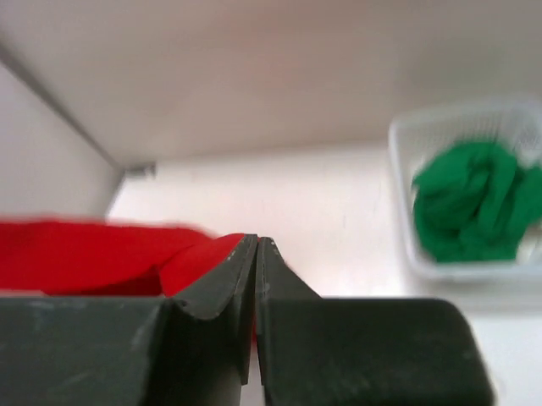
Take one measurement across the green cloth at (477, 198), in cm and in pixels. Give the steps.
Physical span ~ 18.9 cm
Opposite edges: (476, 141), (479, 259)
Span in the image = sqrt((479 - 476)**2 + (259 - 141)**2) = 118 px
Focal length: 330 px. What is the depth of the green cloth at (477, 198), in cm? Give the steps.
Distance from the camera = focal length * physical span / span in the image = 330 * 18.9 / 118 = 52.9 cm
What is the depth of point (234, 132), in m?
0.830
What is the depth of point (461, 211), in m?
0.506
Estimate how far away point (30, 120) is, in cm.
79.1
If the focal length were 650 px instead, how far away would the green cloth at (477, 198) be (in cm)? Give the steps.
Distance from the camera = focal length * physical span / span in the image = 650 * 18.9 / 118 = 104.1 cm
